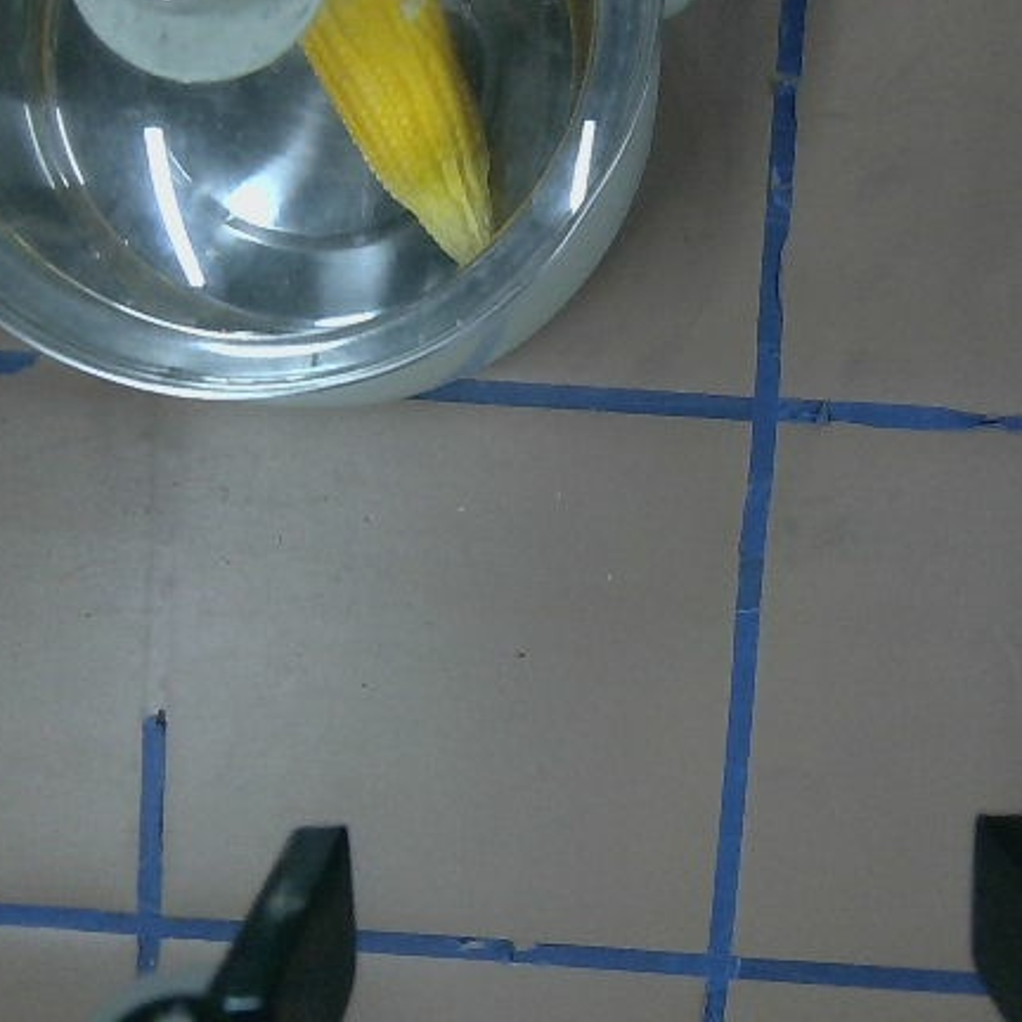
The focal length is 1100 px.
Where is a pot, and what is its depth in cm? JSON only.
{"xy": [183, 240], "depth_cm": 39.7}
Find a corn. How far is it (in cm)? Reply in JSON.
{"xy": [377, 46], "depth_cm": 34.8}
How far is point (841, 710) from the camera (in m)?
0.454
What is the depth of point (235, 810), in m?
0.462
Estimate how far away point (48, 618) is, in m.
0.458
